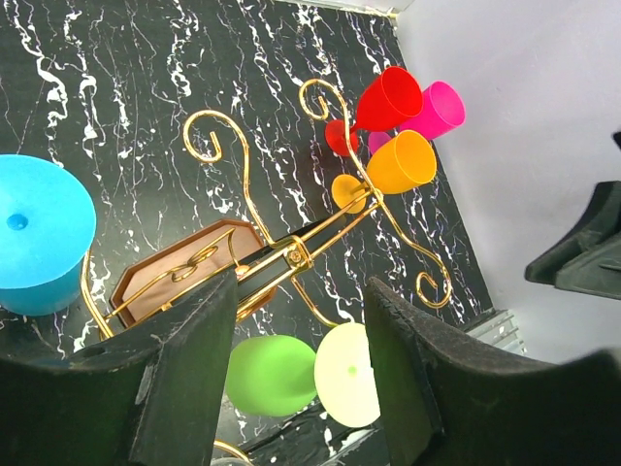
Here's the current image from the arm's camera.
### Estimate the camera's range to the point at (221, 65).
62.2 centimeters

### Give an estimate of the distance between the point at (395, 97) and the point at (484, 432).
62.1 centimeters

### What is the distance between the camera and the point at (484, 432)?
5.5 centimeters

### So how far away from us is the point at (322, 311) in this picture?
60.1 centimeters

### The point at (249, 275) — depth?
24.9 centimeters

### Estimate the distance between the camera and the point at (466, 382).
5.4 centimeters

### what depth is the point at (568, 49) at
64.2 centimeters

